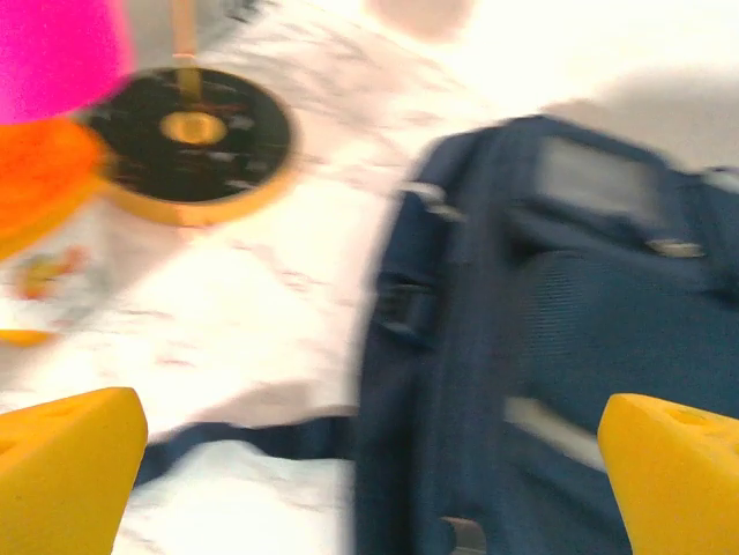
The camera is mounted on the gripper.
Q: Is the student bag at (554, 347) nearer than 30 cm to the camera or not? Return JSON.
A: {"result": true}
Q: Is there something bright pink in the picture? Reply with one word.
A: Yes
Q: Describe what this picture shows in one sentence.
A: A blurry view between two yellow gripper fingers shows a dark blue bag lying on a pale marble-patterned surface, with a round black and gold base and some pink and orange items at the upper left.
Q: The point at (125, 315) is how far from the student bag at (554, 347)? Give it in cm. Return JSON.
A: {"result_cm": 23.3}
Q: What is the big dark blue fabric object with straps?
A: It is a dark blue bag that looks like a backpack.
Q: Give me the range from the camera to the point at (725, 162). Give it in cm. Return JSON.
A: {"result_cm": 44.8}
